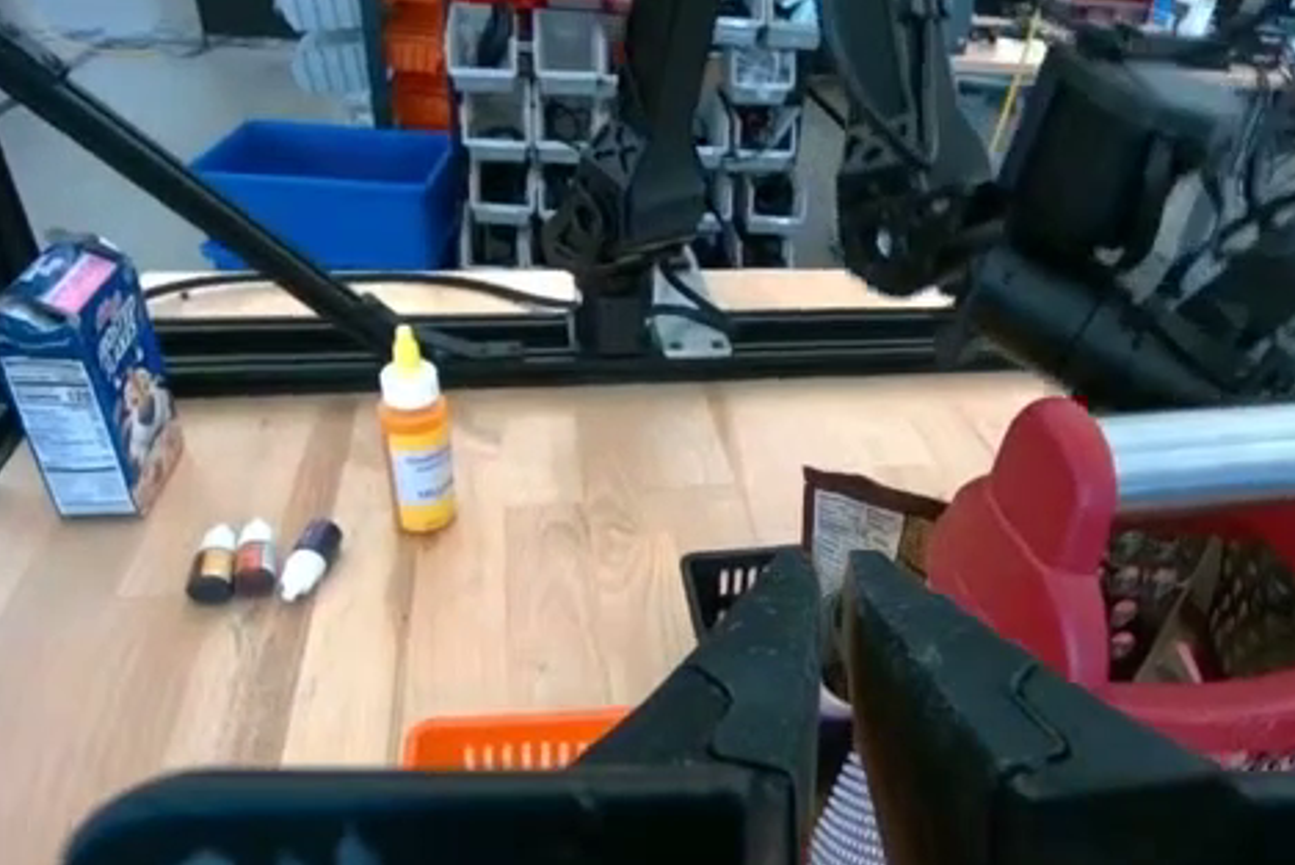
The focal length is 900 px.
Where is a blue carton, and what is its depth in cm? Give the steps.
Position in the image: (67, 321)
Opposite edges: (46, 253), (126, 512)
Span in the image = √((126 − 46)² + (512 − 253)²) = 271 px
Physical span ≈ 13.6 cm
Distance from the camera = focal length × physical span ÷ span in the image = 900 × 13.6 ÷ 271 = 45.2 cm
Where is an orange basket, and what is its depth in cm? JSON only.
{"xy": [492, 742], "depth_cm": 34.4}
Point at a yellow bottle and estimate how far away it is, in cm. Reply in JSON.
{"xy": [412, 404], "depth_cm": 44.9}
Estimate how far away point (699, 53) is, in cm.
50.8
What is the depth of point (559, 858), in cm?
3.5
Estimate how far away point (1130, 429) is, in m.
0.198
